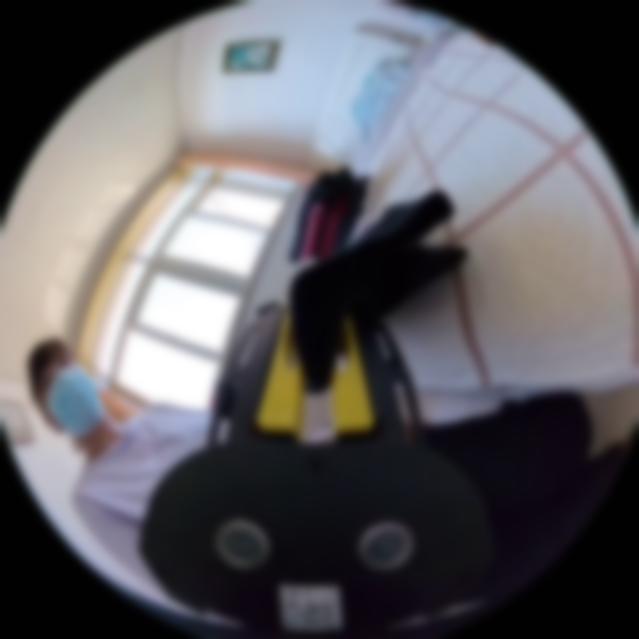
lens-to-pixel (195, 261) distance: 6 ft.
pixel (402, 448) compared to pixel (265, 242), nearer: Pixel (402, 448).
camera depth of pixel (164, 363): 5 ft.
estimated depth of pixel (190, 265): 6 ft.
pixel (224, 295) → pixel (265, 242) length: 2 ft.
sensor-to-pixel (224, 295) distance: 6 ft.
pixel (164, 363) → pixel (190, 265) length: 4 ft.
